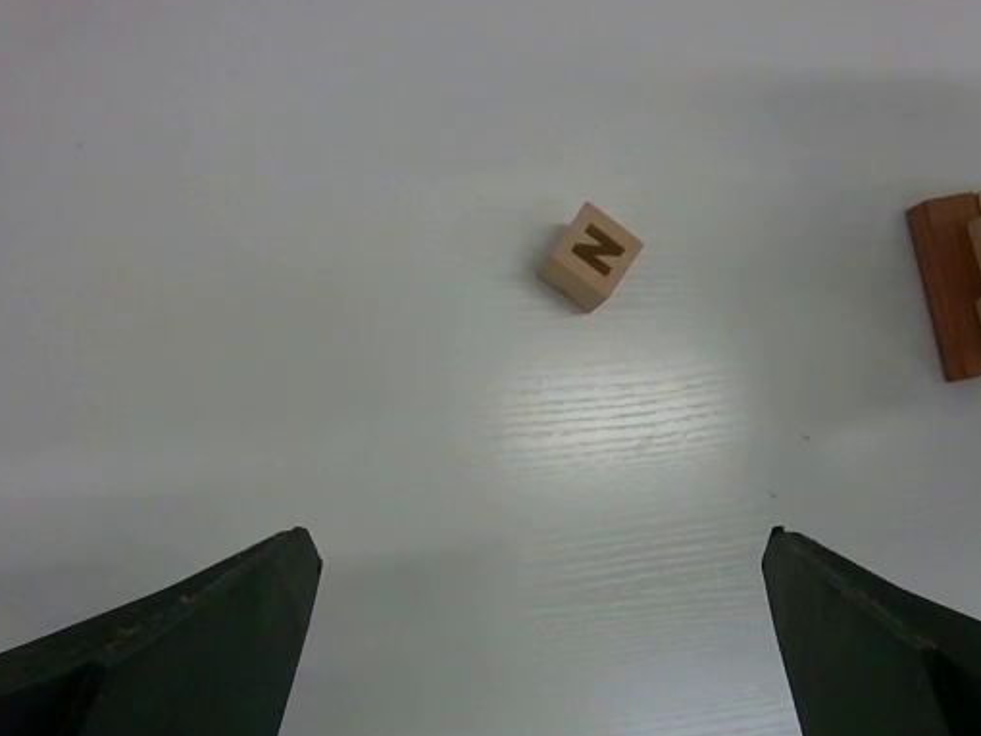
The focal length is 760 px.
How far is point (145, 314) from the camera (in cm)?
30.0
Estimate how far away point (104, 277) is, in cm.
29.7
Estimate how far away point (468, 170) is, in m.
0.329
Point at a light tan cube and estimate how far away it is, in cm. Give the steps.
Location: (595, 250)
Opposite edges: (565, 295), (616, 223)
Size in the image = sqrt((616 - 565)^2 + (295 - 223)^2) = 88 px
Actual size: about 3.7 cm
Distance from the camera = focal length * actual size / size in the image = 760 * 3.7 / 88 = 32.0 cm
